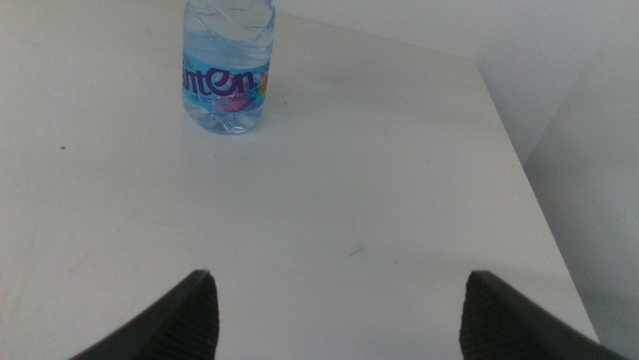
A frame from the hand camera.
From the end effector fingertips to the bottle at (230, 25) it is 255 mm.
